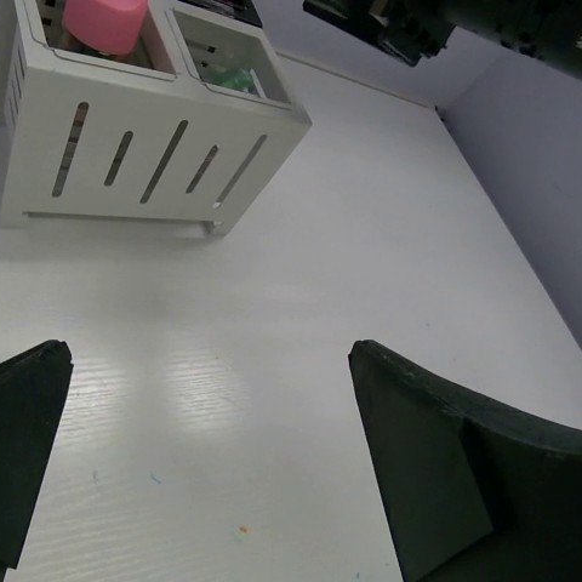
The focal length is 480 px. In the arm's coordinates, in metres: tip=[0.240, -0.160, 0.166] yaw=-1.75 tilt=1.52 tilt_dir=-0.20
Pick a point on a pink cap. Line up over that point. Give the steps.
Pink cap: pixel (106, 22)
Going straight down, the gripper lands at: (87, 477)
Gap right in the image ~ -0.059 m (measured parallel to the ground, though from here the point appears right of the landing spot)
Gap up in the image ~ 0.200 m
Image right, in the arm's axes = (cos(yaw), sin(yaw)) = (cos(-1.75), sin(-1.75)) = (-0.178, -0.984)
Image up, in the arm's axes = (-sin(yaw), cos(yaw)) = (0.984, -0.178)
Move = gap right * image right + gap up * image up = -0.059 * (-0.178, -0.984) + 0.200 * (0.984, -0.178) = (0.207, 0.022) m
Target = tip + move = (0.240, -0.160) + (0.207, 0.022) = (0.447, -0.138) m
Length of the move = sqrt(0.207**2 + 0.022**2) = 0.208 m
Lined up before moving (within 0.02 m)? 0.208 >= 0.02, so no
